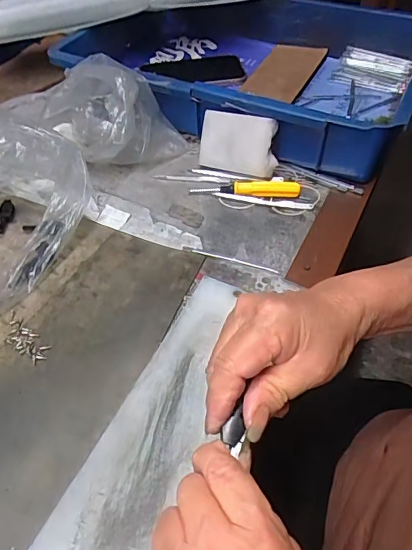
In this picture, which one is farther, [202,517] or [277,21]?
[277,21]

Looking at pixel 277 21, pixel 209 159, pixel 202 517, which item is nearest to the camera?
pixel 202 517

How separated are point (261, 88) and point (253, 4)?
122 millimetres

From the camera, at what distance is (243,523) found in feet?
0.64

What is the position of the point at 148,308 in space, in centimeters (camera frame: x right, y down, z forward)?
(-5.0, 2.9, 38.8)

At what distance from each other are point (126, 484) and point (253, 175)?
319 mm

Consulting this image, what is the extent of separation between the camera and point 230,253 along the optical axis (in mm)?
429

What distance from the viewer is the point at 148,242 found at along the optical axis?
43.1 centimetres

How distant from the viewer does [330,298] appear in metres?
0.27

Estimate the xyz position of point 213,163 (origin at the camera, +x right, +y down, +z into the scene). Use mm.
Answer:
(8, -123, 486)

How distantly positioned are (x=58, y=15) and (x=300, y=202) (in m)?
0.39

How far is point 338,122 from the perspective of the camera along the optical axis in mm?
426

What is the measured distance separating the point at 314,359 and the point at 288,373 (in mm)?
16

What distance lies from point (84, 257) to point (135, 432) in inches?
7.08

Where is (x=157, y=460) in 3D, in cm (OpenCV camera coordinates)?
(-3.3, 12.5, 30.6)

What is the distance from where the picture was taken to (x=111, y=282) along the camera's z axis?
0.41 metres

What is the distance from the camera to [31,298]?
39.4 centimetres

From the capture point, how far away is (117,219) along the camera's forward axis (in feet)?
1.50

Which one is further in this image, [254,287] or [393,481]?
[254,287]

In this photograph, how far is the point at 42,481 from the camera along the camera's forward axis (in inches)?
11.84

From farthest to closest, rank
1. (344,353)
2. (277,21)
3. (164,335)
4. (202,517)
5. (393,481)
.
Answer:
(277,21) → (164,335) → (393,481) → (344,353) → (202,517)

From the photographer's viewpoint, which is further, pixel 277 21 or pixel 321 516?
pixel 277 21

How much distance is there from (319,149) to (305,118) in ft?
0.15
